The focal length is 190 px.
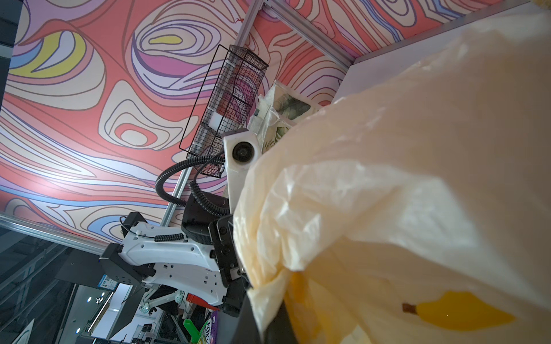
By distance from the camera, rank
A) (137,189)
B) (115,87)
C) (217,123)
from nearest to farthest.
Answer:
(217,123)
(115,87)
(137,189)

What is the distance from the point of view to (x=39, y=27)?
565 mm

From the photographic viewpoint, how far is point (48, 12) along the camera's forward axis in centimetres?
56.0

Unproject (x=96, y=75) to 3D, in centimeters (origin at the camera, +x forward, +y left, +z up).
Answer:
(61.9, 54.2, 29.0)

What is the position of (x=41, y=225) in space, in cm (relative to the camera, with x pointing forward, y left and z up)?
(70.6, 82.3, -18.8)

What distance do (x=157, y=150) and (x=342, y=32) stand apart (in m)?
0.74

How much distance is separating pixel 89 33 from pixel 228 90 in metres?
0.44

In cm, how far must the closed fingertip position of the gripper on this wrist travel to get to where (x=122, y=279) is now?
39.4

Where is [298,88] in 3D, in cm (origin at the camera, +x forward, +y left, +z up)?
(73.8, -12.8, 29.7)

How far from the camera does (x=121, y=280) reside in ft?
1.17

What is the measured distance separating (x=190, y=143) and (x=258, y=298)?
71.8 cm

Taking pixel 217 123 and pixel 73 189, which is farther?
pixel 73 189

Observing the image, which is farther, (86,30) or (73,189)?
(73,189)

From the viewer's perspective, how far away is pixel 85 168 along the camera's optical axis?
68.5cm

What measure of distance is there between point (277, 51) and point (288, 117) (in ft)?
1.44

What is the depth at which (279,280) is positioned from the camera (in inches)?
2.51

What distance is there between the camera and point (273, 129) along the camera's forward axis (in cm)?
36.5

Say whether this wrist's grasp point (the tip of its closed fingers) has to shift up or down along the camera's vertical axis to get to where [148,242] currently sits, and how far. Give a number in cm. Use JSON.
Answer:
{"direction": "down", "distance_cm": 6.7}

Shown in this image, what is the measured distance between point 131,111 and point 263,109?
1.613ft

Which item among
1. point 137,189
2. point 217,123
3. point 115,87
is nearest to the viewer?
point 217,123

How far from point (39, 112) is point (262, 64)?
0.73 m

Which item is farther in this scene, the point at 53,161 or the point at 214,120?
the point at 53,161

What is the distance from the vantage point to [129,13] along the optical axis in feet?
1.95

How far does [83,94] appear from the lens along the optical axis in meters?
0.63

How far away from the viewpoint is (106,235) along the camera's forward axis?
76.0cm

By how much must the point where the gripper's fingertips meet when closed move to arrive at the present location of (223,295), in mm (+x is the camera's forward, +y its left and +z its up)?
(390, 102, -244)

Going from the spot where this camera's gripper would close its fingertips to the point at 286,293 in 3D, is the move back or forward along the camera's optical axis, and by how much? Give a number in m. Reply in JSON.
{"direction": "back", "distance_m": 0.030}
